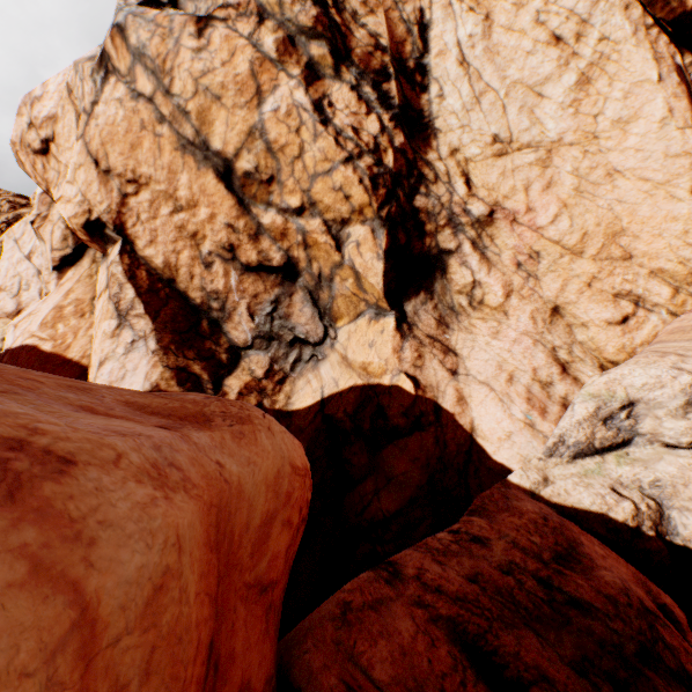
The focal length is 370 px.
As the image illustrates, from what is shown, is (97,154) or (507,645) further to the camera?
(97,154)

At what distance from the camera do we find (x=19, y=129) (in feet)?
57.4

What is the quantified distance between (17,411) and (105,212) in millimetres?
16974

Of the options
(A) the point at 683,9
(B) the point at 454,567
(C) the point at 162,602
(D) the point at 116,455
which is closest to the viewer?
(C) the point at 162,602

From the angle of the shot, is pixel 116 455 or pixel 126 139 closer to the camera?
pixel 116 455

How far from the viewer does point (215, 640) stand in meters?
3.54

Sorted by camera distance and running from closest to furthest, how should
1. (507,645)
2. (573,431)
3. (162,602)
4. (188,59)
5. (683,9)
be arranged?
(162,602) → (507,645) → (573,431) → (188,59) → (683,9)

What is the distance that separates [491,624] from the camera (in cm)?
590

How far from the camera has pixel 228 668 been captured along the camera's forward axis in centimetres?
405

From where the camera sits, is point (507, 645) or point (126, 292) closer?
point (507, 645)

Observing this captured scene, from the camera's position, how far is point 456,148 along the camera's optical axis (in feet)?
48.7

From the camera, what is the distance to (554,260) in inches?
536

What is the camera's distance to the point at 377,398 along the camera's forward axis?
13.4 metres

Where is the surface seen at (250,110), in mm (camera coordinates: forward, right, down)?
(13423, -3485, -8586)

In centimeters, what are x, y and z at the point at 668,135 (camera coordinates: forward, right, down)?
(1329, 1154, -753)

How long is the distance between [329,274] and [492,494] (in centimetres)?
973

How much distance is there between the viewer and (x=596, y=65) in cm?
1444

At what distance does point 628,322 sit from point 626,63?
10.2 m

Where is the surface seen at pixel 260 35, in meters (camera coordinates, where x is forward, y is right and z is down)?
(13.26, -3.07, -11.20)

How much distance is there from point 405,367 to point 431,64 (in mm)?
12485

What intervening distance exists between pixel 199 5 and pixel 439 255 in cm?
1361

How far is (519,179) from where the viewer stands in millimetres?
14379

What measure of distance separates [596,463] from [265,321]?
510 inches
